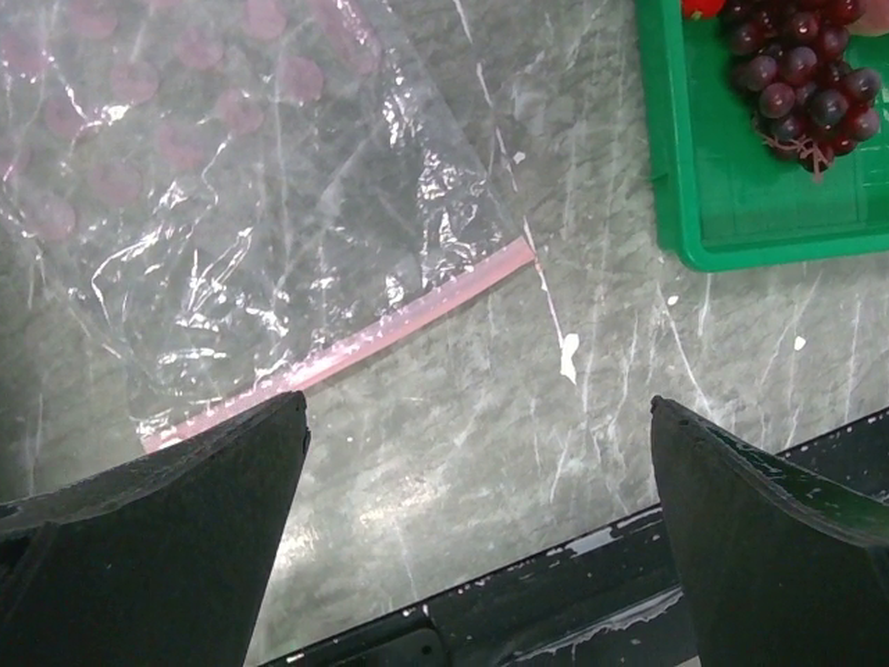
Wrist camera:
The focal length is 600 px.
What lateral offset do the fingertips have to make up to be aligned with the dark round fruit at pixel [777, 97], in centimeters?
Right 17 cm.
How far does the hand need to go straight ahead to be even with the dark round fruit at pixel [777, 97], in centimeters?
Around 26 cm.
